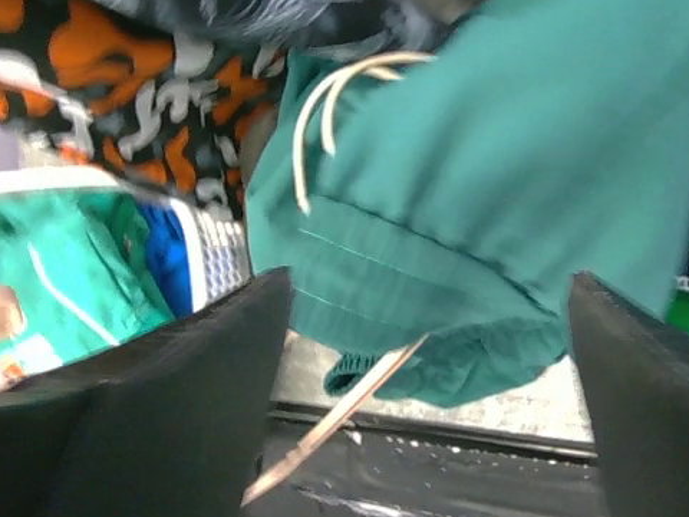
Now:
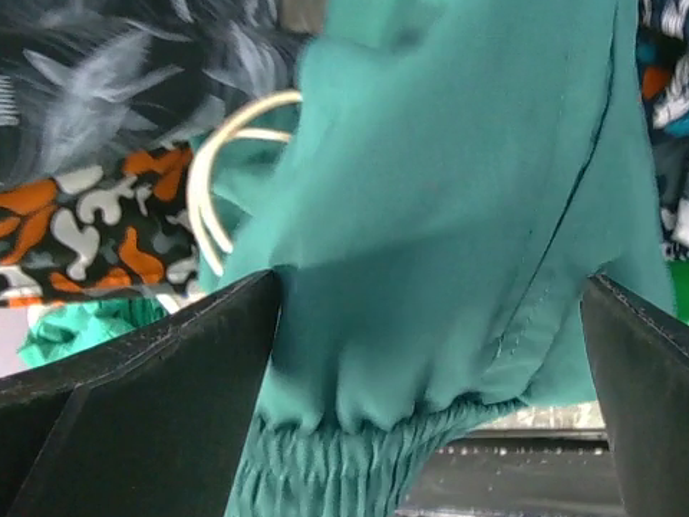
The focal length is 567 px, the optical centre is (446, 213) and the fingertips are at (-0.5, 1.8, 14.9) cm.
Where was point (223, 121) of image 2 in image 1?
[368, 56]
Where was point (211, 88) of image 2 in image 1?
[381, 26]
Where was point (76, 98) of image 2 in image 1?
out of view
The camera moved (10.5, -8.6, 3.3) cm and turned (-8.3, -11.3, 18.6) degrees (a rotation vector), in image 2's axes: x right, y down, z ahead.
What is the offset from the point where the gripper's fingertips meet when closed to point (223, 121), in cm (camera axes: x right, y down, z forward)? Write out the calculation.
In image 1: (368, 56)
Lens distortion: small
With the camera's turn undone = (368, 56) rotated by (8.3, 11.3, -18.6) degrees = (416, -15)
Parallax in x = 416 - 223 = 193 px
Pixels from centre = 416 - 446 = -30 px
Depth = (focal length * move right - pixels from centre * move ahead) / parallax = (567 * 10.5 - (-30) * 3.3) / 193 = (5953.5 - (-99)) / 193 = 6052.5 / 193 = 31.4 cm
Right of the camera = (x - centre x) * depth / focal length = (223 - 446) * 31.4 / 567 = -12.3 cm
Down from the camera = (y - centre y) * depth / focal length = (121 - 213) * 31.4 / 567 = -5.1 cm
Offset = (right, down, depth) - fingertips = (-12.3, -5.1, 31.4) - (-0.5, 1.8, 14.9) = (-11.8, -6.9, 16.5) cm
Is that point where the fingertips would close? no
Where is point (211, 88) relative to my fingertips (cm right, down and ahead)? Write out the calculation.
In image 1: (381, 26)
Lens distortion: small
With the camera's turn undone = (381, 26) rotated by (8.3, 11.3, -18.6) degrees = (418, -51)
Parallax in x = 418 - 211 = 207 px
Pixels from centre = 418 - 446 = -28 px
Depth = (focal length * move right - pixels from centre * move ahead) / parallax = (567 * 10.5 - (-28) * 3.3) / 207 = (5953.5 - (-92.4)) / 207 = 6045.9 / 207 = 29.2 cm
Right of the camera = (x - centre x) * depth / focal length = (211 - 446) * 29.2 / 567 = -12.1 cm
Down from the camera = (y - centre y) * depth / focal length = (88 - 213) * 29.2 / 567 = -6.4 cm
Offset = (right, down, depth) - fingertips = (-12.1, -6.4, 29.2) - (-0.5, 1.8, 14.9) = (-11.6, -8.2, 14.3) cm
Is that point where the fingertips would close? no
